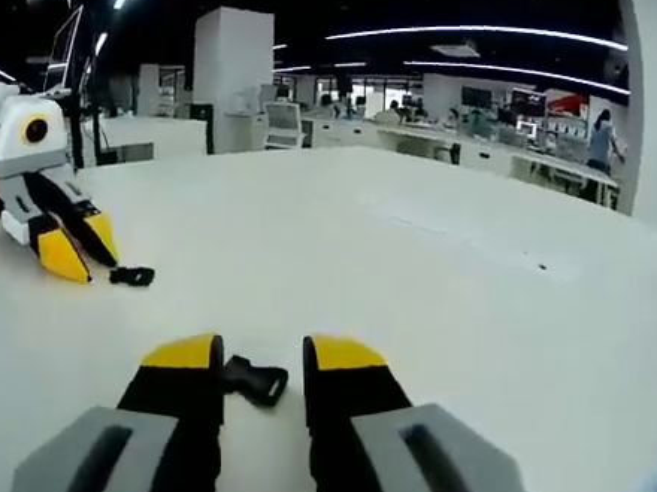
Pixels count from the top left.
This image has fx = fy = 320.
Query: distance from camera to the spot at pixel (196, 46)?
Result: 167.3 in
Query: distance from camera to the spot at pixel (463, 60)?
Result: 175.2 in
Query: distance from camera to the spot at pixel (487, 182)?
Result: 26.1 in
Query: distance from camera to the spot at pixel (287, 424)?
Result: 4.4 in
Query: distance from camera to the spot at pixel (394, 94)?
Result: 198.9 in
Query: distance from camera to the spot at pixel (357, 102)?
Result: 200.5 in
